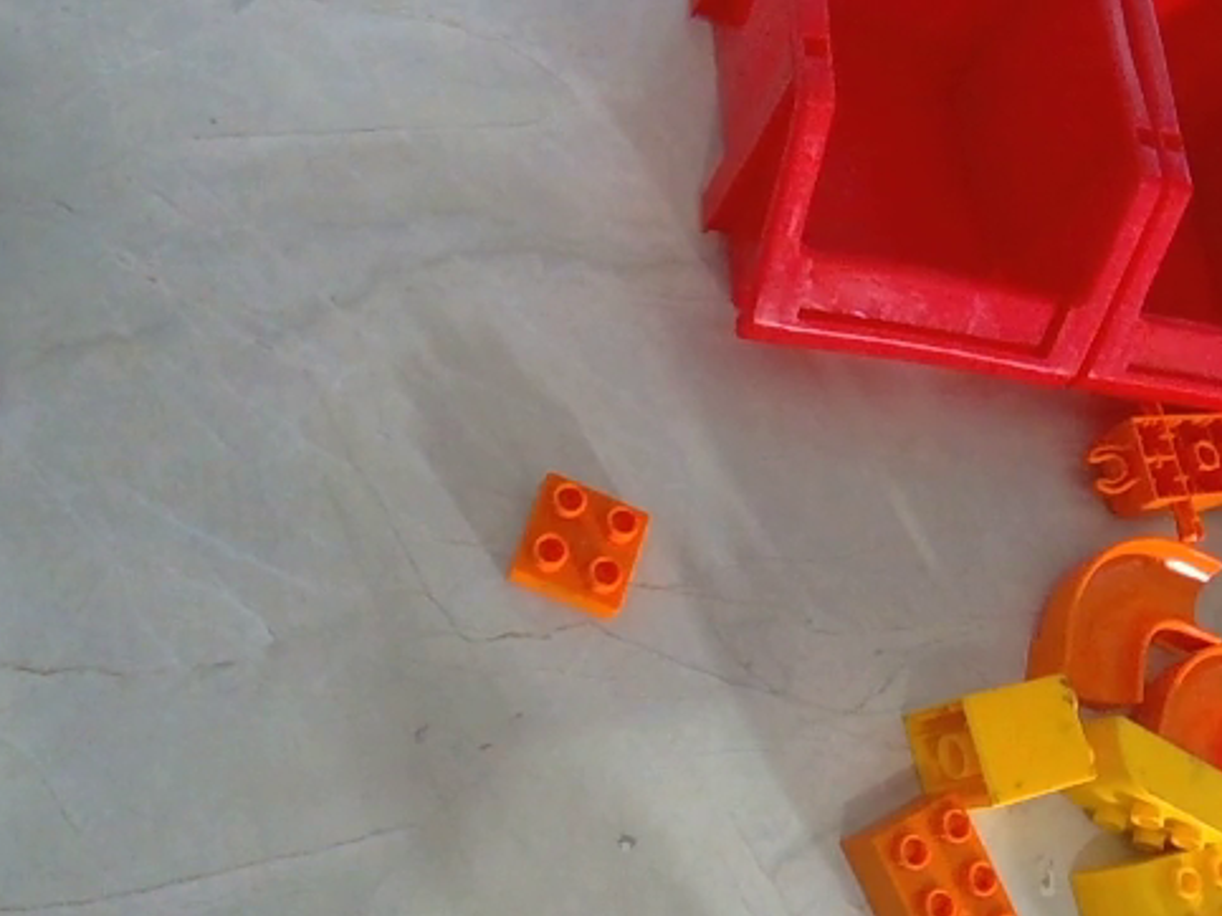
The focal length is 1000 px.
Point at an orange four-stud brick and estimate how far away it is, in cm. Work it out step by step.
Position in the image: (580, 542)
Opposite edges: (561, 600), (604, 491)
Size in pixels = sqrt((604 - 561)**2 + (600 - 491)**2) = 117 px
Real size ~ 3.3 cm
Depth = focal length * real size / size in pixels = 1000 * 3.3 / 117 = 28.2 cm
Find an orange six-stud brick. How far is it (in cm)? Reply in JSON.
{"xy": [942, 894], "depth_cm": 27.0}
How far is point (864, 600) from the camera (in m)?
0.31
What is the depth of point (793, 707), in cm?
29.2
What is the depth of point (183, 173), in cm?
27.1
